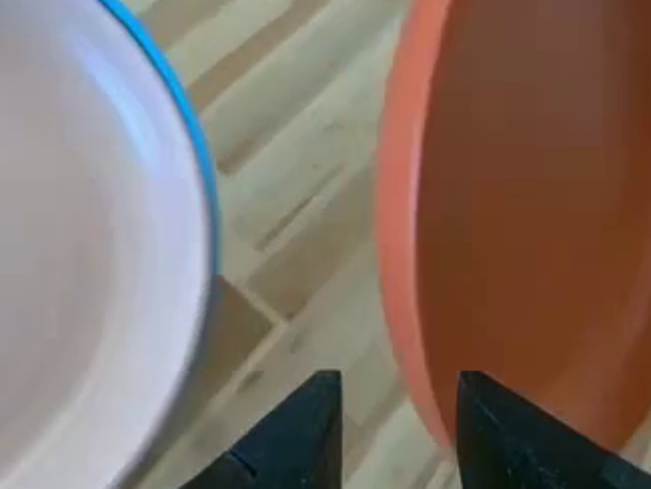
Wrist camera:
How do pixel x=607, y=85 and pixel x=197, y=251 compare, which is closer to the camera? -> Pixel x=197, y=251
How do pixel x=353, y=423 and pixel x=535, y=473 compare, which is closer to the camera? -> Pixel x=535, y=473
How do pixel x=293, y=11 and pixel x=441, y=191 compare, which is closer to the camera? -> Pixel x=441, y=191
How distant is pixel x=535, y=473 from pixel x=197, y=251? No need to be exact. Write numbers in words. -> One hundred twenty-six millimetres
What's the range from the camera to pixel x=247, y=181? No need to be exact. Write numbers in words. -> Four hundred twenty-five millimetres
